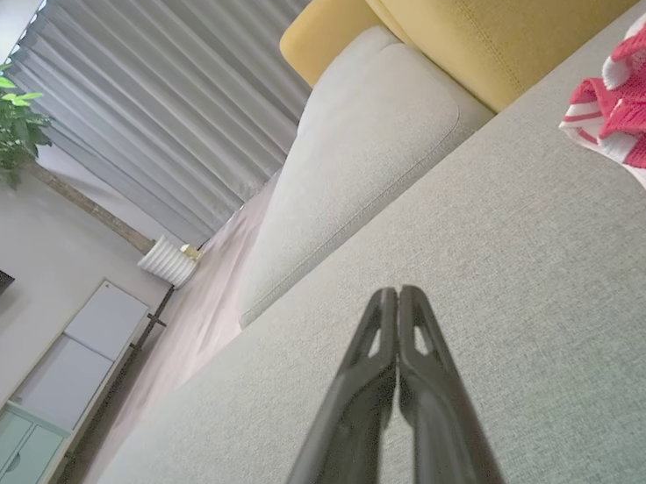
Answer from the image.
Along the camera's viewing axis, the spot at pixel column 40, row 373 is two hundred thirty-seven centimetres out.
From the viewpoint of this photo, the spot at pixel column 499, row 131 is thirty-eight centimetres away.
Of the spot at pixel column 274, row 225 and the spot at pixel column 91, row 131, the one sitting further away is the spot at pixel column 91, row 131.
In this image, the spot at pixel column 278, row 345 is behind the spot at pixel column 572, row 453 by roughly twenty-seven centimetres.
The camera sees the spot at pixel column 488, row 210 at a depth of twenty-nine centimetres.
